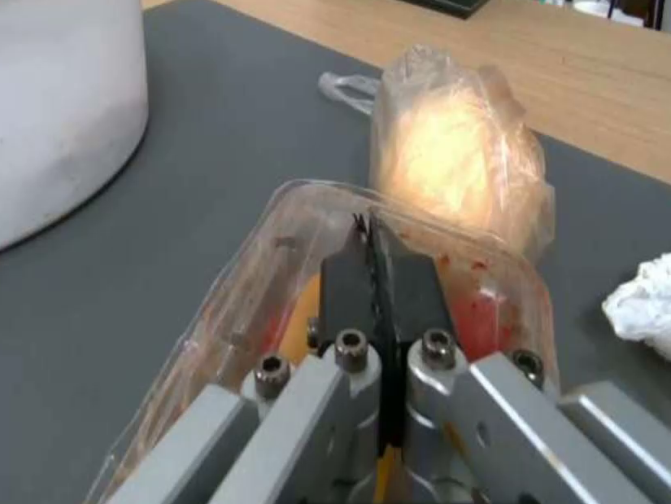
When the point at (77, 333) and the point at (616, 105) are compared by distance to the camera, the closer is the point at (77, 333).
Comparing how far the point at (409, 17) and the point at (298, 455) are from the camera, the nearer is the point at (298, 455).
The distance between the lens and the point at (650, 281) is 0.17m.
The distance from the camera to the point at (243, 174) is 0.23m.
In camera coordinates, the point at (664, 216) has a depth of 0.22m.
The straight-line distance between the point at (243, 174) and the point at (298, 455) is 0.18m.
